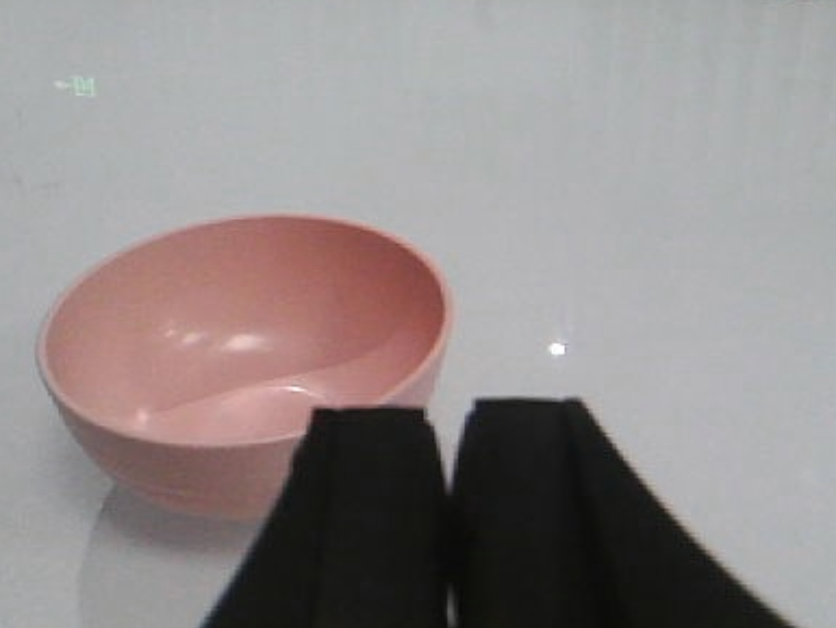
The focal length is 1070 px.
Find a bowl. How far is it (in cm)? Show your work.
Pixel: (192, 357)
Endpoints: (86, 451), (401, 242)
Size in the image = √((401 − 86)² + (451 − 242)²) = 378 px
Physical size ≈ 13.4 cm
Depth = focal length × physical size ÷ size in the image = 1070 × 13.4 ÷ 378 = 37.9 cm
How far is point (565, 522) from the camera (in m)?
0.09
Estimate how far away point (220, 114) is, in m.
0.65
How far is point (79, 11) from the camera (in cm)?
84.0
